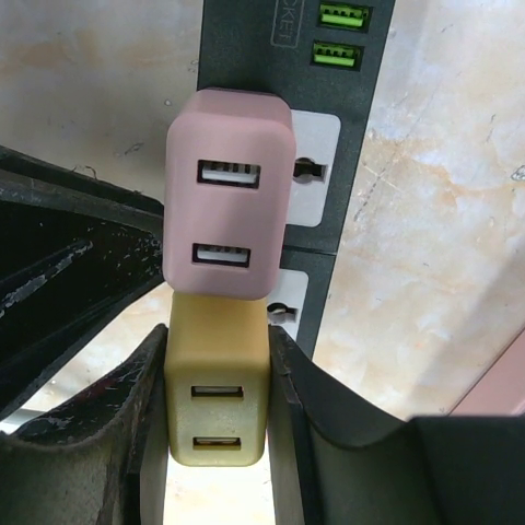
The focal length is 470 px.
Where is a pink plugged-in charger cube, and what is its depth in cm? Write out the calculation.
Location: (231, 147)
Endpoints: (167, 188), (287, 199)
Span in the image = √((287 - 167)² + (199 - 188)²) = 121 px
Real span ≈ 2.4 cm
Depth = focal length · real span / span in the image = 470 · 2.4 / 121 = 9.3 cm
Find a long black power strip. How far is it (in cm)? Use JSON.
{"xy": [295, 49], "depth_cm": 12.4}
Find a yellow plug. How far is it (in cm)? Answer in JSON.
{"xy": [218, 365], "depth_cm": 11.0}
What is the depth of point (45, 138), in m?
0.167
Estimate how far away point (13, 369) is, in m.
0.118
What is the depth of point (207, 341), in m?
0.114
